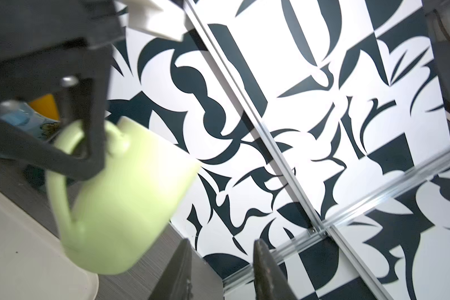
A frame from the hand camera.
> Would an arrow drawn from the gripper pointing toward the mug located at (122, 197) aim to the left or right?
left
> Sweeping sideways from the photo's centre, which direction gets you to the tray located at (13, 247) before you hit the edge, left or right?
left
